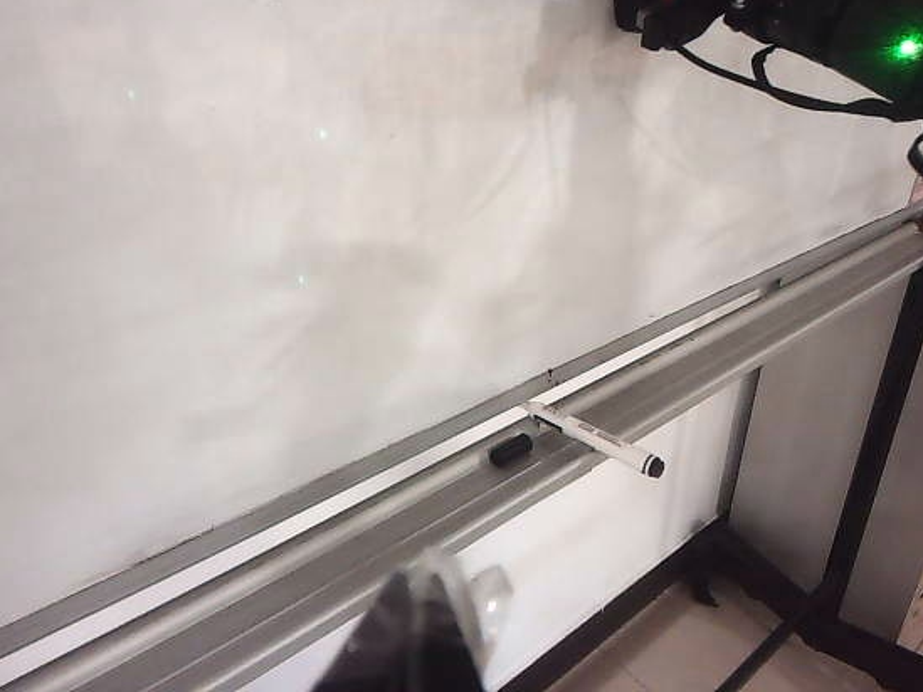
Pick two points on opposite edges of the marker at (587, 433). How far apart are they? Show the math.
Real span ≈ 11.6 cm
Opposite edges: (528, 403), (661, 471)
Span in pixels = √((661 - 528)² + (471 - 403)²) = 149 px
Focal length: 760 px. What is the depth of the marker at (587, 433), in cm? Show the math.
Distance = focal length · real span / span in pixels = 760 · 11.6 / 149 = 59.2 cm
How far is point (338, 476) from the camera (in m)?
0.504
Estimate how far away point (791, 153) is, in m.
0.772
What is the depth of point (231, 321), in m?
0.402
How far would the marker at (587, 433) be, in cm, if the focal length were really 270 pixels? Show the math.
Distance = focal length · real span / span in pixels = 270 · 11.6 / 149 = 21.0 cm
